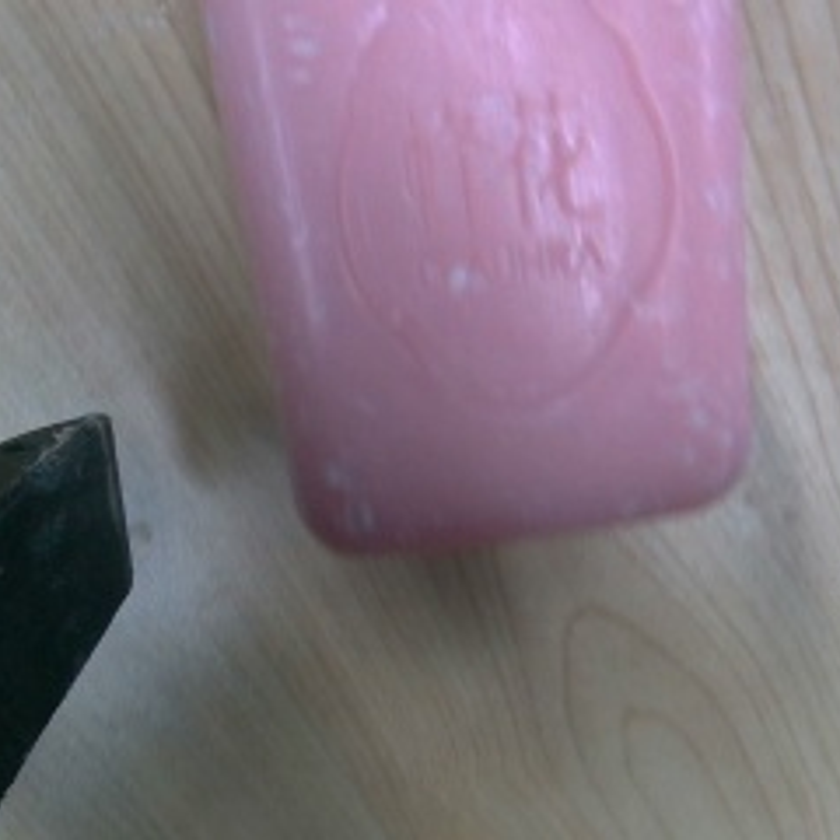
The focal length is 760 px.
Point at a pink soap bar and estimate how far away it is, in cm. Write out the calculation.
Position in the image: (484, 145)
Endpoints: (255, 276), (741, 260)
Span in the image = sqrt((741 - 255)**2 + (276 - 260)**2) = 486 px
Actual span ~ 4.7 cm
Distance from the camera = focal length * actual span / span in the image = 760 * 4.7 / 486 = 7.3 cm
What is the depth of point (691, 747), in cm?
12.5
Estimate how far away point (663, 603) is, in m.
0.117
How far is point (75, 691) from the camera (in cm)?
11.4
